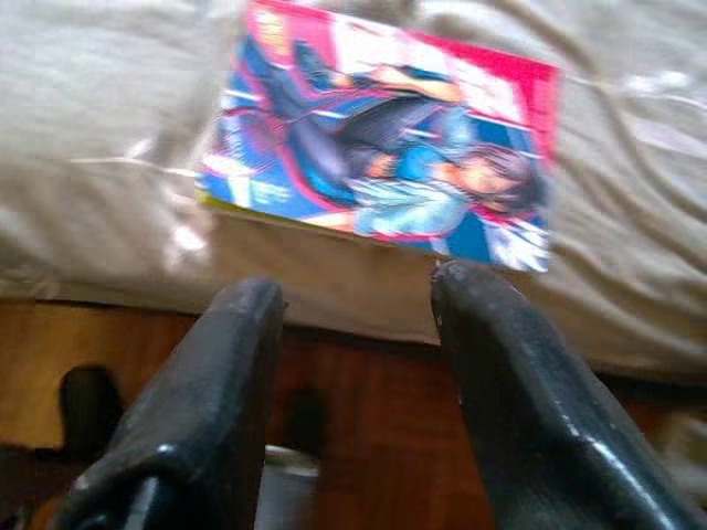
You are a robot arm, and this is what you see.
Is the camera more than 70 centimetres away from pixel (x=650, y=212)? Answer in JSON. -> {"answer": false}
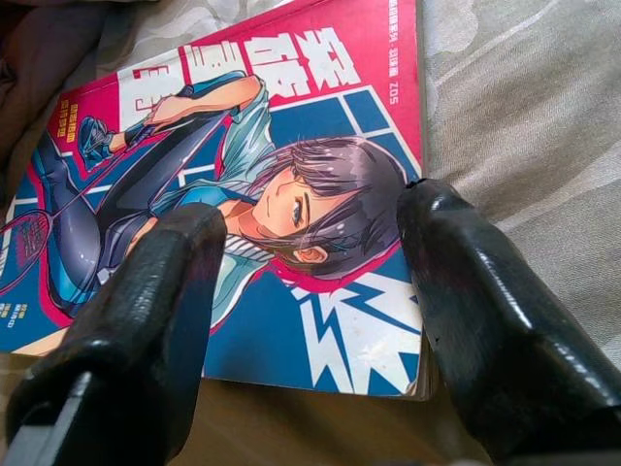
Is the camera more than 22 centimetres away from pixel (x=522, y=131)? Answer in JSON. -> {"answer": false}
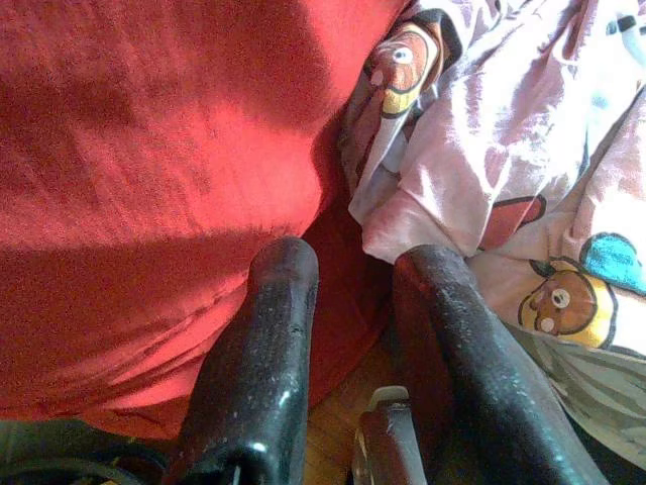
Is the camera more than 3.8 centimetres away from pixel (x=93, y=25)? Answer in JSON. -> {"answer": true}
